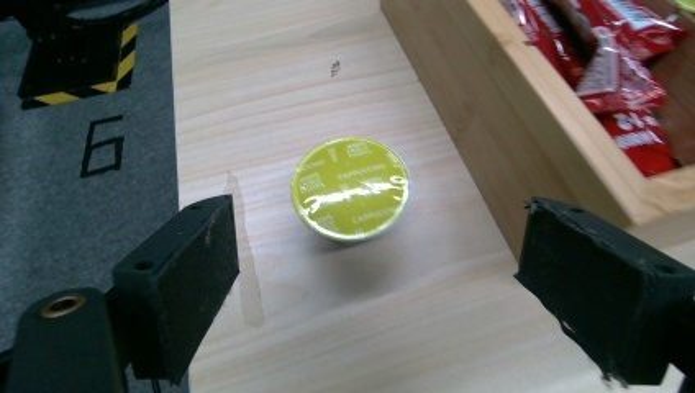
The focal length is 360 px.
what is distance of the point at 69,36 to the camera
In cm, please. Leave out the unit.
110.7
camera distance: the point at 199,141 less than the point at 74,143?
Yes
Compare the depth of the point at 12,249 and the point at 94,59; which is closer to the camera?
point at 12,249
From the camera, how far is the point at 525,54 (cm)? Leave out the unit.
13.9
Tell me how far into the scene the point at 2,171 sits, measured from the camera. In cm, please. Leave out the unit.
97.2
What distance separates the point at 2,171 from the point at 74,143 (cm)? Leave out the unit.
19.2
